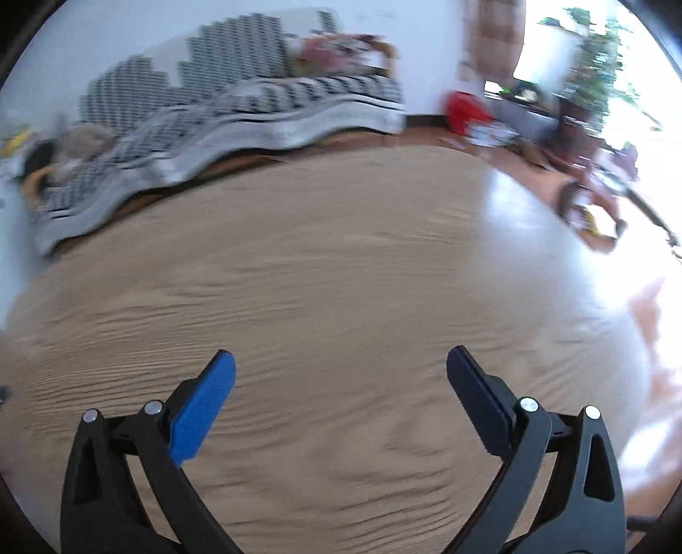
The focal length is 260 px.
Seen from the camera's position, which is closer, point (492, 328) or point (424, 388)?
point (424, 388)

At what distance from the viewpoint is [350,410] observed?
15.6cm

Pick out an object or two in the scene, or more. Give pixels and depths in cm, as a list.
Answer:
- red bag (462, 109): 153.5 cm

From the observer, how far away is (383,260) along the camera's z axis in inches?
9.37

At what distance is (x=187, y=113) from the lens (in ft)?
2.23

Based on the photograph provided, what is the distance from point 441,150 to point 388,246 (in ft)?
0.94

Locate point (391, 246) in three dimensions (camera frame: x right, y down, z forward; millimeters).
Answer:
(48, -31, 249)

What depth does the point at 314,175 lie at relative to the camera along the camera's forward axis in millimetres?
346

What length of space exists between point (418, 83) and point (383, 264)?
1917 mm

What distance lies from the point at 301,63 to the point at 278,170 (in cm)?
102.8

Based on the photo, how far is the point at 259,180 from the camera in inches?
13.75

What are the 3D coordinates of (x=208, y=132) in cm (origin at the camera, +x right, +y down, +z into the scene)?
(-43.1, -47.1, 66.3)

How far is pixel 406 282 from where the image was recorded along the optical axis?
0.724ft

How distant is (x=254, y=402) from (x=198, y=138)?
838 mm

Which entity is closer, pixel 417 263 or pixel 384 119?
pixel 417 263

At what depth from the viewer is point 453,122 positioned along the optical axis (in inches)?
65.19

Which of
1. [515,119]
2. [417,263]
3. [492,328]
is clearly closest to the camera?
[492,328]

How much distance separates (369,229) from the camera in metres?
0.27
